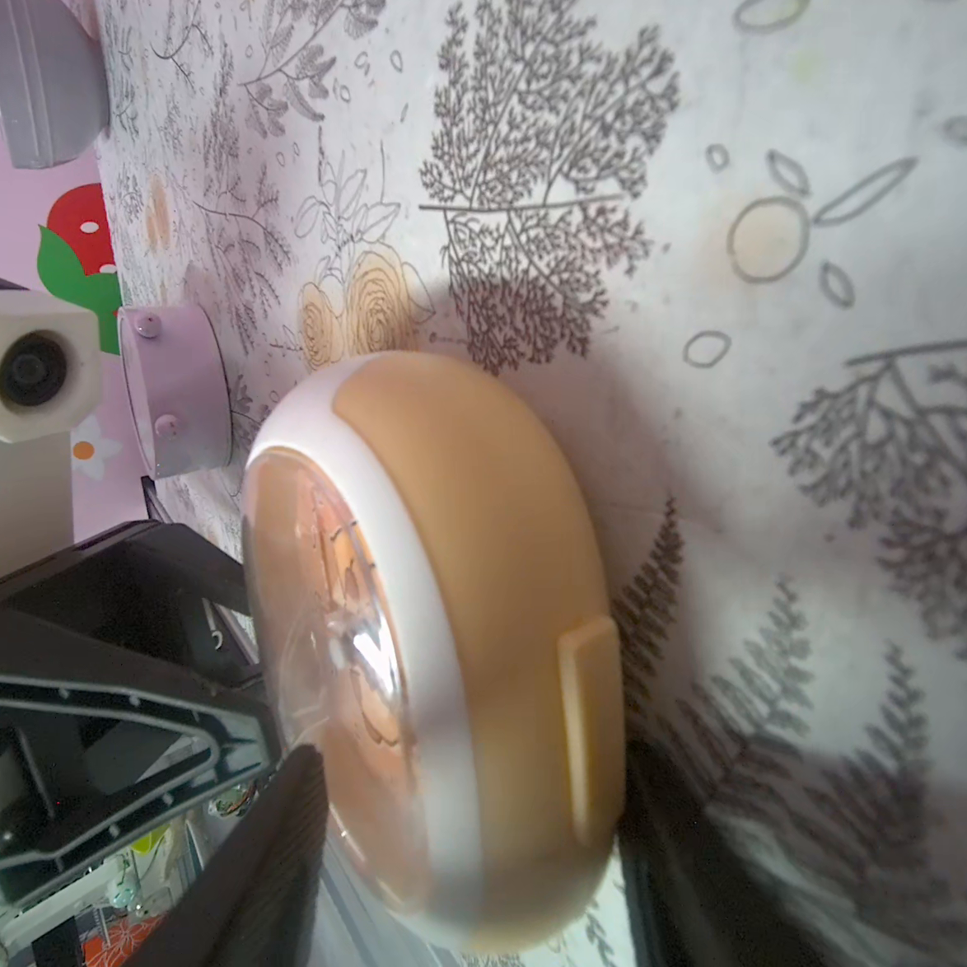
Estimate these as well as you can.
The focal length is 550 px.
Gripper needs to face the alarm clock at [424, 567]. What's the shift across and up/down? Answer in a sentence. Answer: The in-plane displacement between the gripper axis and the alarm clock at [424, 567] amounts to 0.007 m left and 0.042 m up.
